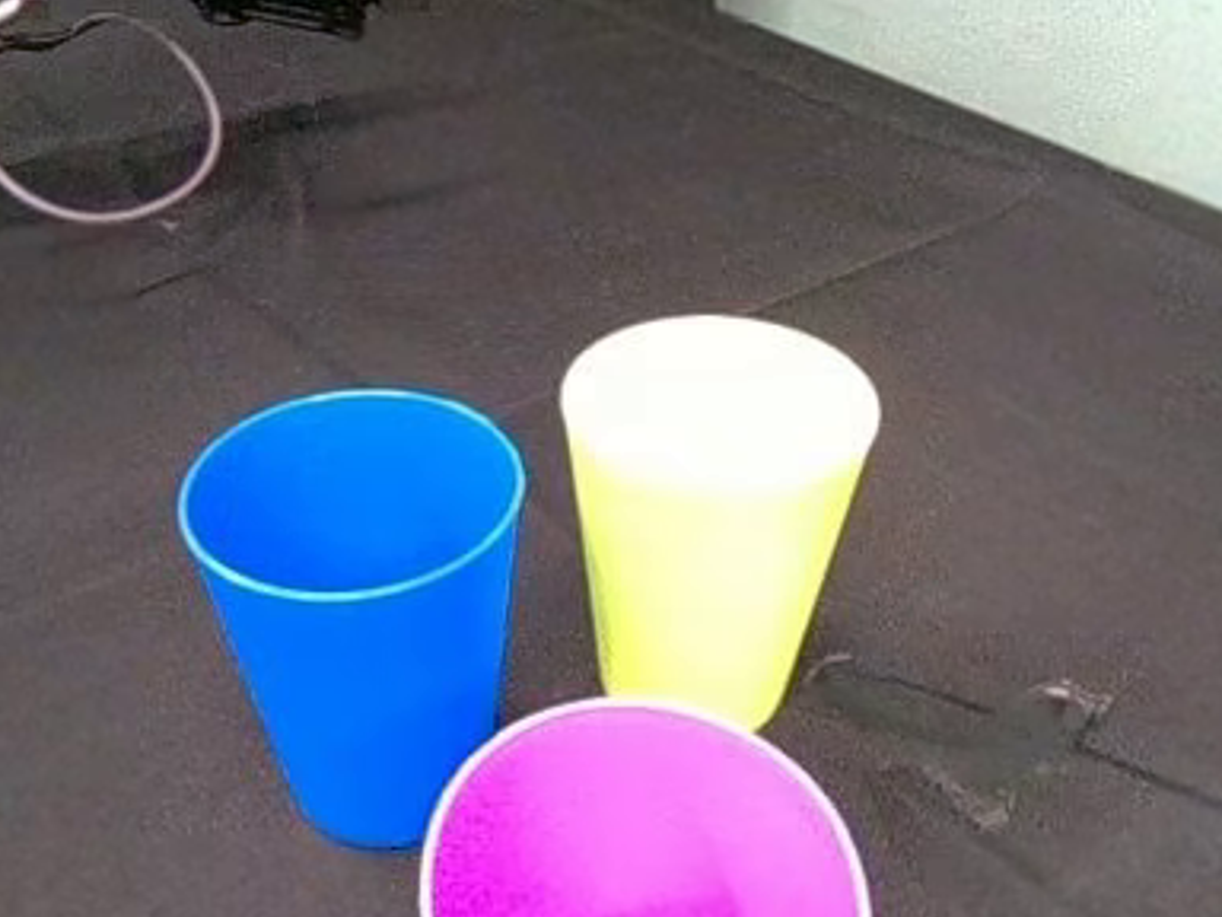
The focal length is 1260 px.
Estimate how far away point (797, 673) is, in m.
0.311
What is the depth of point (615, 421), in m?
0.245
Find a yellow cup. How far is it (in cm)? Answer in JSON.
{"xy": [717, 434], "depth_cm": 25.1}
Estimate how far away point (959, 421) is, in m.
0.394
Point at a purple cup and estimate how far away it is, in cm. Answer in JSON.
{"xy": [647, 896], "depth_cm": 18.9}
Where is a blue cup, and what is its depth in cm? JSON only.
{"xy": [348, 517], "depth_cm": 27.0}
